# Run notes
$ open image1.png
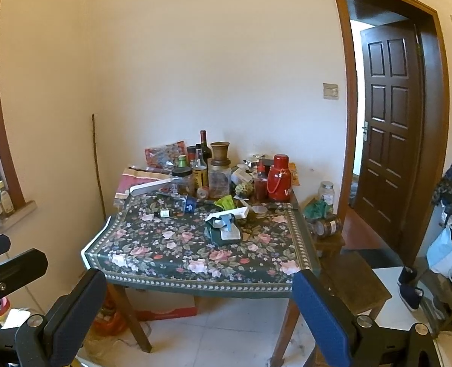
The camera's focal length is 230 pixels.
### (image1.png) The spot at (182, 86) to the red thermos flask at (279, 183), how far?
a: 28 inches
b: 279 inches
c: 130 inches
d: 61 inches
a: 28 inches

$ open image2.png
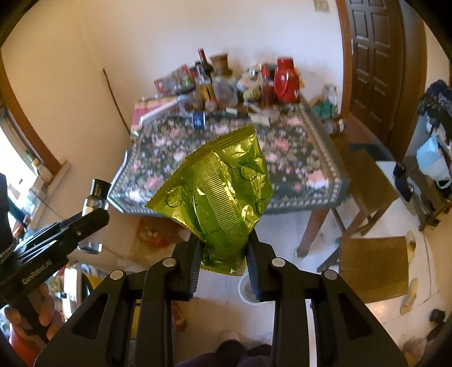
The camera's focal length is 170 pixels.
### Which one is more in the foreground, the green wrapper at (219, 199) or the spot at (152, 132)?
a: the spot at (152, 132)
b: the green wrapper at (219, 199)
b: the green wrapper at (219, 199)

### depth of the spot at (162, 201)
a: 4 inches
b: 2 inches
a: 4 inches

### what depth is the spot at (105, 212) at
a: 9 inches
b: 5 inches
b: 5 inches

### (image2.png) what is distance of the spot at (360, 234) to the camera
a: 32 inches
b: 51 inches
a: 32 inches

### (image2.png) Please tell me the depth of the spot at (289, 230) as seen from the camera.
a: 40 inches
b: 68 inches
a: 40 inches

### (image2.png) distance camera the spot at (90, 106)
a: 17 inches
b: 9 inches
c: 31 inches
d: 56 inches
c: 31 inches

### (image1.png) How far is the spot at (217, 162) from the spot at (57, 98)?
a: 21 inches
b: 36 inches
b: 36 inches

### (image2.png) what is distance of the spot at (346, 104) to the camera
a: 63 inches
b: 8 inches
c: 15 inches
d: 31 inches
d: 31 inches

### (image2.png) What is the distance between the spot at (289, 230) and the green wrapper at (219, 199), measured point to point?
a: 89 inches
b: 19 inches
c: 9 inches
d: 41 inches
d: 41 inches

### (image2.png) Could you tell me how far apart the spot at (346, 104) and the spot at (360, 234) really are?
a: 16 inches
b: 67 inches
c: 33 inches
c: 33 inches

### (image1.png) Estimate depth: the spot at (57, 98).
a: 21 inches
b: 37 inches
b: 37 inches

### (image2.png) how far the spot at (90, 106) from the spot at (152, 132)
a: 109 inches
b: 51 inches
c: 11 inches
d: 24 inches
d: 24 inches

